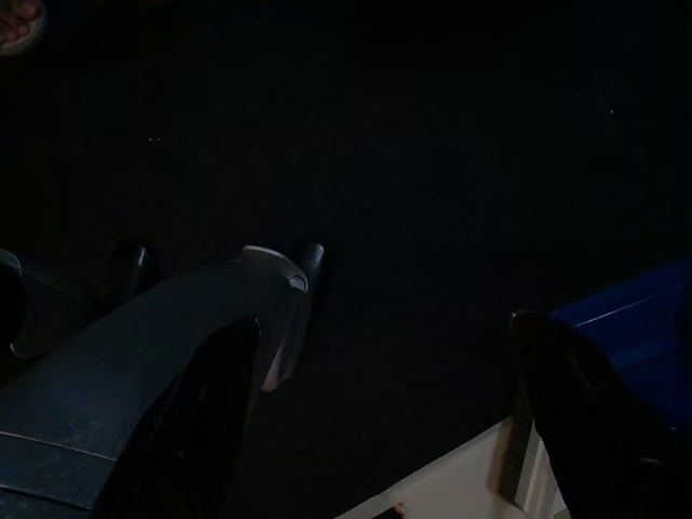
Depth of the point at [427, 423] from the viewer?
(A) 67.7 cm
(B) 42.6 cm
A

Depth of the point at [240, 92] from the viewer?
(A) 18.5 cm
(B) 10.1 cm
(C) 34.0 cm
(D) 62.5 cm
D

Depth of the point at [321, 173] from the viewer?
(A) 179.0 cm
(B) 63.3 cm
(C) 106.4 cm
B

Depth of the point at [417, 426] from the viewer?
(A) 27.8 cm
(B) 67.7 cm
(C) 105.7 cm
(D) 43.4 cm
B

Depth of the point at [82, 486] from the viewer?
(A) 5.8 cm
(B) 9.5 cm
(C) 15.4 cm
B

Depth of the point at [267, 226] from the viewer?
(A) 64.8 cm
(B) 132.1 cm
A

